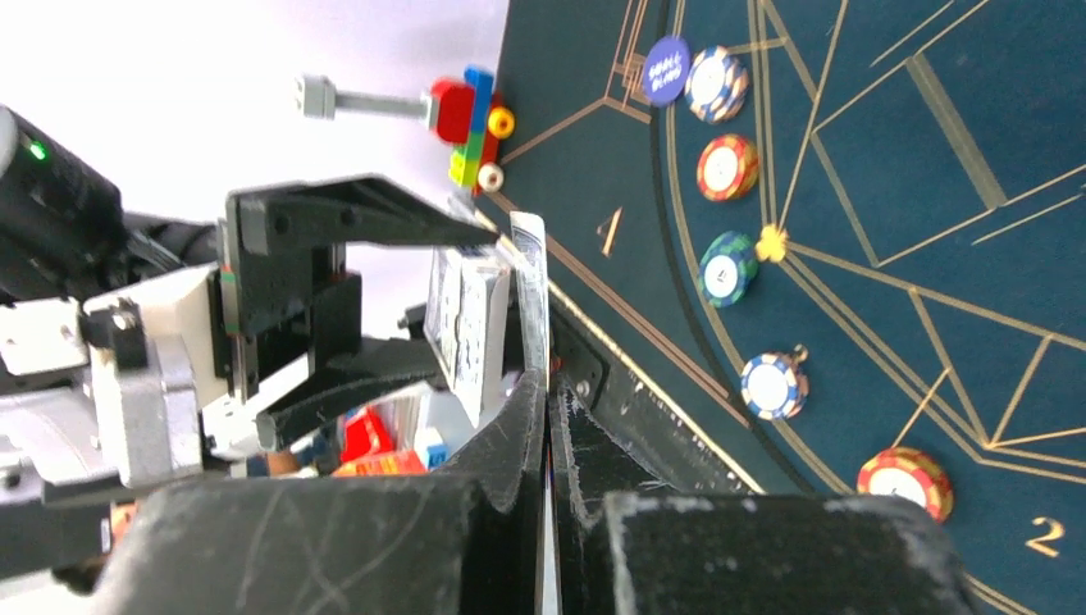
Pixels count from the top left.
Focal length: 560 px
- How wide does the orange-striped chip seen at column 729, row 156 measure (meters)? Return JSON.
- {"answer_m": 0.041}
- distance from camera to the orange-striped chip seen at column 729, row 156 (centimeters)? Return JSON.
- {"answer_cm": 36.2}
